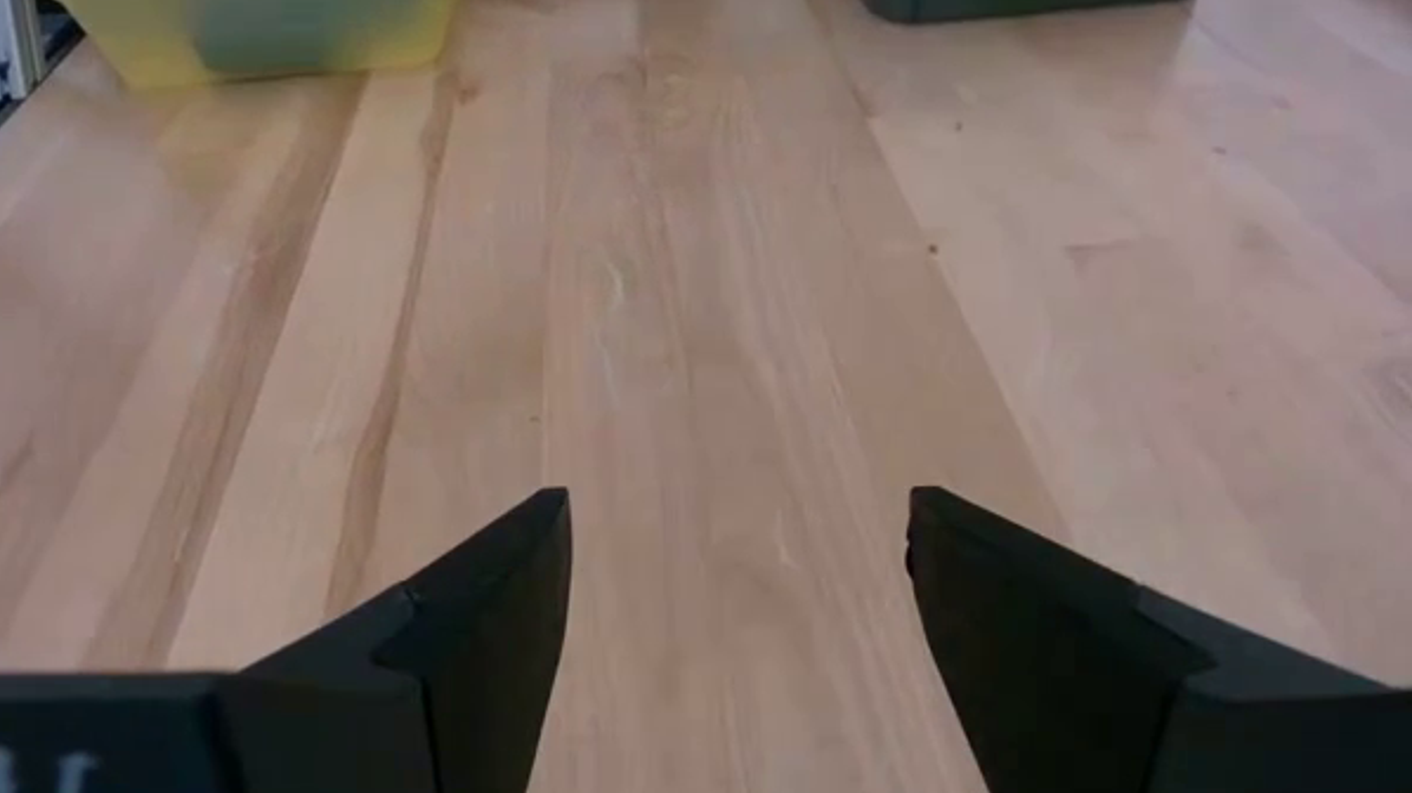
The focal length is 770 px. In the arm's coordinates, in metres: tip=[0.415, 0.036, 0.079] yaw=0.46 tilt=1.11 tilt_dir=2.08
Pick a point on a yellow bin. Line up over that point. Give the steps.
Yellow bin: pixel (194, 20)
Going straight down, the gripper lands at: (746, 724)
Gap right in the picture ≈ -0.236 m
Gap up in the picture ≈ 0.314 m
Picture right, in the arm's axes = (cos(yaw), sin(yaw)) = (cos(0.46), sin(0.46)) = (0.896, 0.444)
Picture up, in the arm's axes = (-sin(yaw), cos(yaw)) = (-0.444, 0.896)
Move = gap right · picture right + gap up · picture up = -0.236 · (0.896, 0.444) + 0.314 · (-0.444, 0.896) = (-0.351, 0.177) m
New position = tip + move = (0.415, 0.036) + (-0.351, 0.177) = (0.064, 0.213) m
Length of the move = √((-0.351)² + 0.177²) = 0.393 m
Lined up to begin with (within 0.02 m)? 0.393 ≥ 0.02, so no
